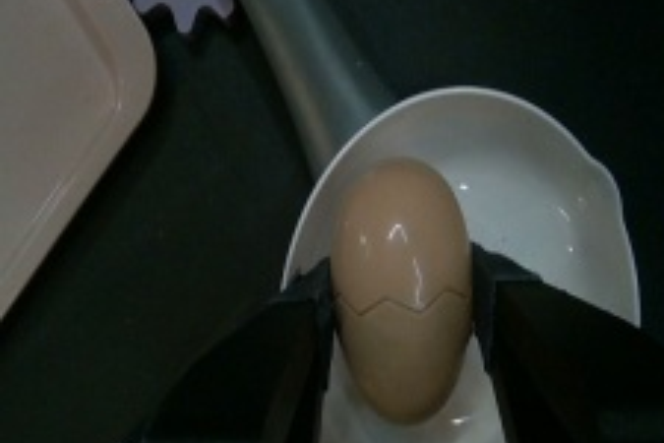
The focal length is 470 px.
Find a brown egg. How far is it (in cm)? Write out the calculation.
Position in the image: (399, 258)
Edges: (334, 290), (470, 290)
Size in the image = 470 - 334 = 136 px
True size ~ 3.6 cm
Distance = focal length * true size / size in the image = 470 * 3.6 / 136 = 12.4 cm
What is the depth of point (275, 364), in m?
0.088
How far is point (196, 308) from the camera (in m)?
0.164
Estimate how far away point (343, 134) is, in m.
0.150
